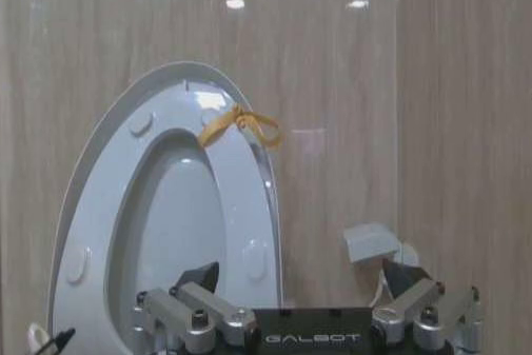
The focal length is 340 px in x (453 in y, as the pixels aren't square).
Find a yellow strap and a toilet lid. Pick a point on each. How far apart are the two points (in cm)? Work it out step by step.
Yellow strap: pixel (245, 119), depth ≈ 61.2 cm
Toilet lid: pixel (158, 204), depth ≈ 64.2 cm
Difference across the image ≈ 20.7 cm
Depth difference = 64.2 − 61.2 = 3.0 cm
Distance = √(difference across the image² + depth difference²) = √(20.7² + 3.0²) = 20.9 cm
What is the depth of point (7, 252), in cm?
89.1
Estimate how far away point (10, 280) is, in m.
0.888
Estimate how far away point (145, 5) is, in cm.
90.6
